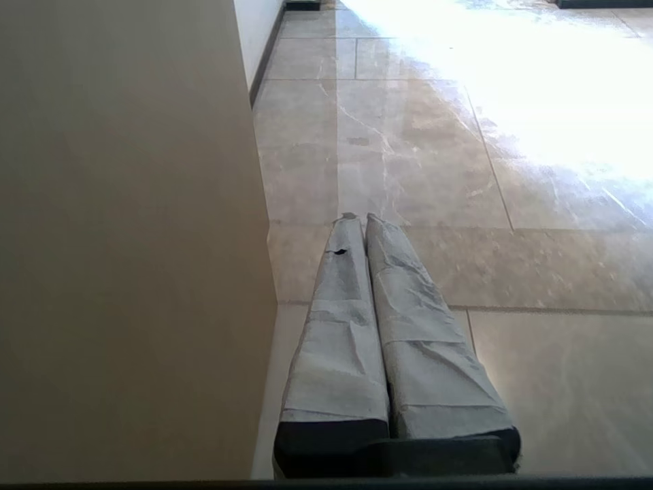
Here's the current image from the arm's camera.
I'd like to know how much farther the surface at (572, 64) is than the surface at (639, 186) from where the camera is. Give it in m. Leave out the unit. 0.54
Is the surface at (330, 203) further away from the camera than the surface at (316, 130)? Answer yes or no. No
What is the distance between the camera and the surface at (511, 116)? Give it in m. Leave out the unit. 1.49
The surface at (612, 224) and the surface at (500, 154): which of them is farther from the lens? surface at (500, 154)
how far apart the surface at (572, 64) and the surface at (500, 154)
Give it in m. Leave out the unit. 0.76
